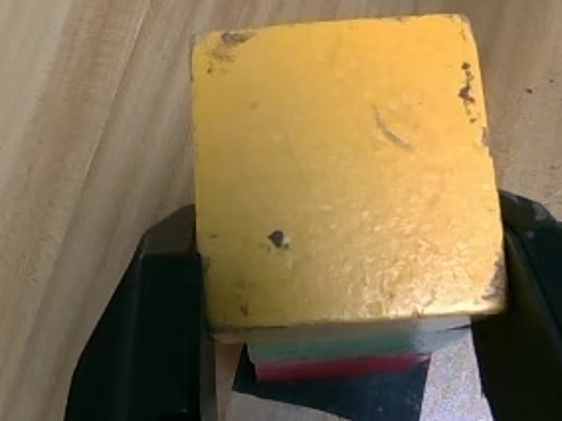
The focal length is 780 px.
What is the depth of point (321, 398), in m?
0.207
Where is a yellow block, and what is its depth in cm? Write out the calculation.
Position in the image: (347, 172)
Edge pixels: (196, 203), (496, 176)
Apparent span = √((496 - 196)² + (203 - 176)²) = 301 px
Physical span ≈ 4.1 cm
Depth = focal length × physical span / apparent span = 780 × 4.1 / 301 = 10.6 cm
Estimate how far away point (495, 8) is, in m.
0.238
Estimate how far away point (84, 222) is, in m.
0.226
